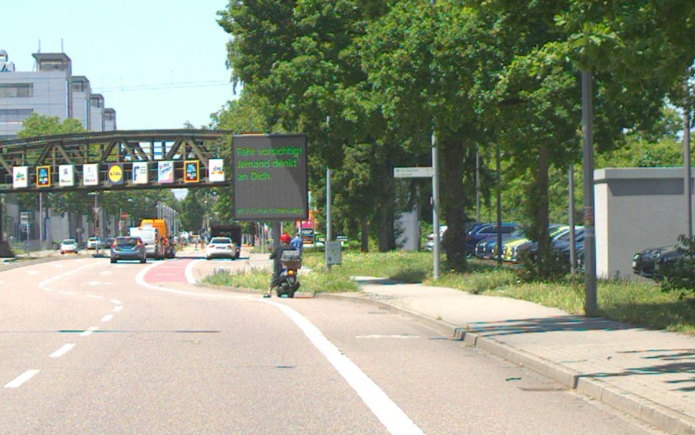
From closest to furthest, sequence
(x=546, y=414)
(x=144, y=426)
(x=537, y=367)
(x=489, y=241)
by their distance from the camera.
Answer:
(x=144, y=426) → (x=546, y=414) → (x=537, y=367) → (x=489, y=241)

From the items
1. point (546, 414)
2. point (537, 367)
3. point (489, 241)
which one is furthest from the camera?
point (489, 241)

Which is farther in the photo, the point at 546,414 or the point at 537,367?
the point at 537,367

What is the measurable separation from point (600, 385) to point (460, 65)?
29.5m

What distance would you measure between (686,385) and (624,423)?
2.62m

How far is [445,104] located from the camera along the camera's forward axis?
5286cm

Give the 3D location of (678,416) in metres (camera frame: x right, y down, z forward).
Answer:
(2.57, 1.54, 19.23)

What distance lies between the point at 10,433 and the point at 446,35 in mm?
35735

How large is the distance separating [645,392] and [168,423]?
4.66m

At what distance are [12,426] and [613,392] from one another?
244 inches

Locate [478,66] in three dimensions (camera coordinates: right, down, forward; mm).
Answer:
(2779, -3191, 52584)

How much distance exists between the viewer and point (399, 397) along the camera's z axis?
22265 mm

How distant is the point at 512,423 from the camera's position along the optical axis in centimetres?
1950

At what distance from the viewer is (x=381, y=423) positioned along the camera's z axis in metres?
19.4

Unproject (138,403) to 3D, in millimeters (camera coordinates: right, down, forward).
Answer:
(-1802, 1584, 21138)

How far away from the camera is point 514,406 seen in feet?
70.0

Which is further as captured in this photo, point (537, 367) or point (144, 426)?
point (537, 367)

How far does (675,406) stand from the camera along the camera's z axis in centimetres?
1967

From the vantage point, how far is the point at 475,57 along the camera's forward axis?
53.1 m

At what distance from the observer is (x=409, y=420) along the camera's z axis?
773 inches

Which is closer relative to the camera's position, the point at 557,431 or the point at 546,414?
the point at 557,431

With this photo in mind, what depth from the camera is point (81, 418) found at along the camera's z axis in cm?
1957

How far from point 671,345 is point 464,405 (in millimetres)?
7670
